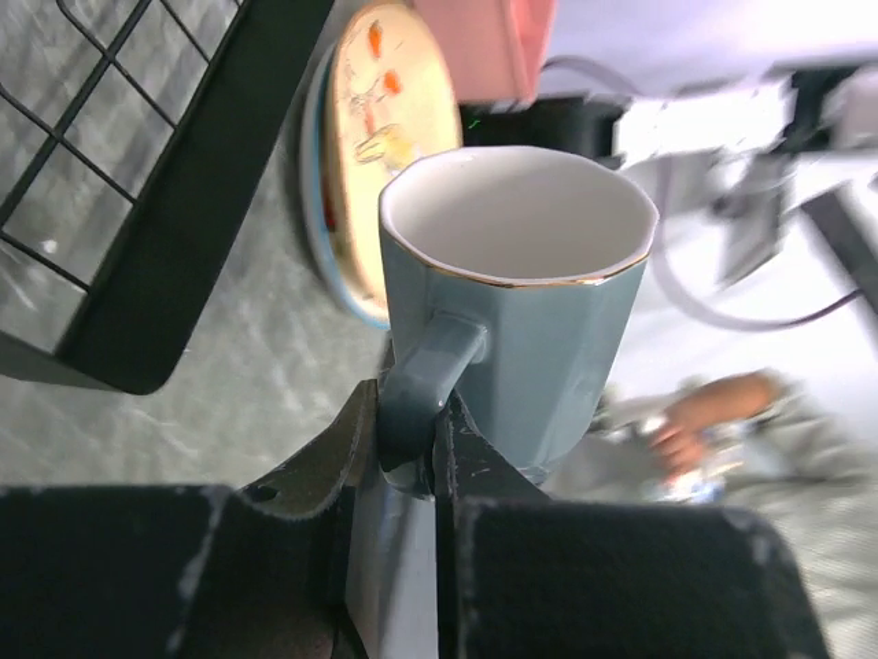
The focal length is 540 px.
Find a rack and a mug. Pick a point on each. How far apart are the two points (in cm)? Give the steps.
Rack: pixel (135, 158), depth ≈ 21.7 cm
Mug: pixel (516, 246), depth ≈ 15.5 cm
Gap in the image plane ≈ 15.3 cm
Depth gap = 21.7 - 15.5 = 6.2 cm
Straight-line distance = √(gap in the image plane² + depth gap²) = √(15.3² + 6.2²) = 16.5 cm
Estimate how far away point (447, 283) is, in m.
0.132
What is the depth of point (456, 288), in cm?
13.1
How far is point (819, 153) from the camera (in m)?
0.556
